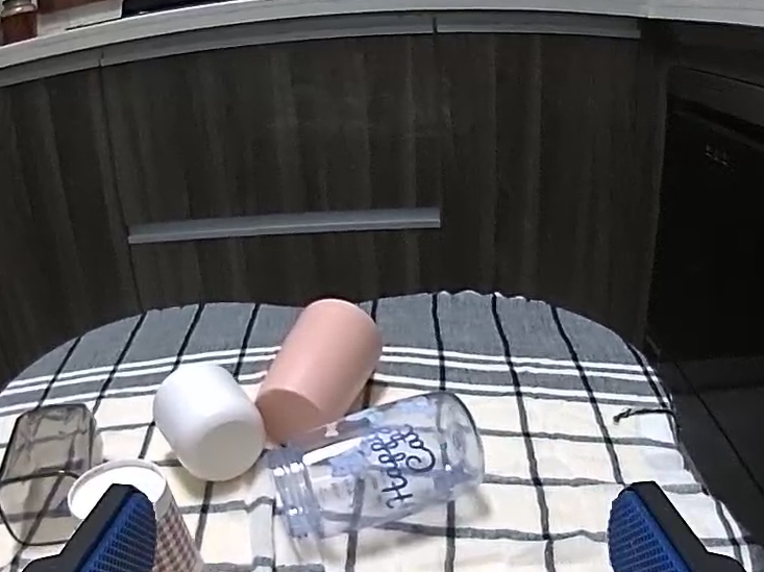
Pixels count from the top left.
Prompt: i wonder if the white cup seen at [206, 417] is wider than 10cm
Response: no

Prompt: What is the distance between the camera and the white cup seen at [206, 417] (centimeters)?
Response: Close to 40.5cm.

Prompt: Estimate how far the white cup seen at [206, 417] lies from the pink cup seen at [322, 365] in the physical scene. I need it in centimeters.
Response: Around 9.5cm, point to point.

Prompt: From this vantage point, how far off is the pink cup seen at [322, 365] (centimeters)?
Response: 46.1cm from the camera.

